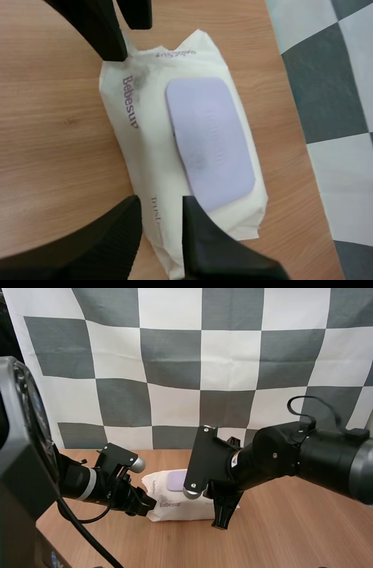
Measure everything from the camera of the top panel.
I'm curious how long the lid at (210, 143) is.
11.1 cm
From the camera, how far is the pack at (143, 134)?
18.0 cm
